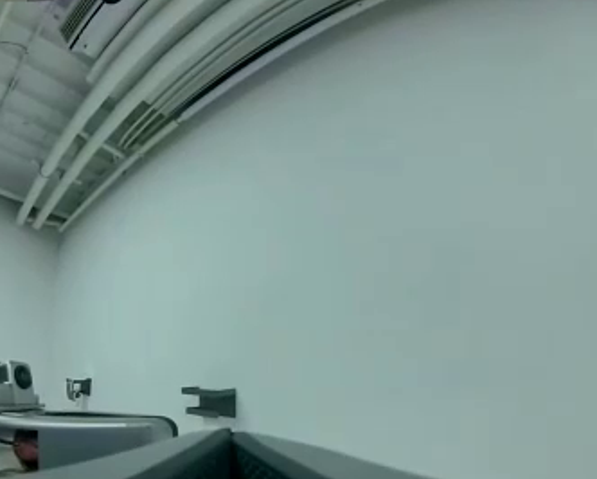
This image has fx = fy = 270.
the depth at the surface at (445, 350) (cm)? 57.7 centimetres
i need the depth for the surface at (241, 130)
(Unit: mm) 1225 millimetres
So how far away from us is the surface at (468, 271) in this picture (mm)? 626 millimetres
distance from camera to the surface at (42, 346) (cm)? 158.9 centimetres
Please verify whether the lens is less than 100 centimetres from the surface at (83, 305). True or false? false
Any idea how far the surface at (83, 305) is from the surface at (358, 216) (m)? 1.829 metres
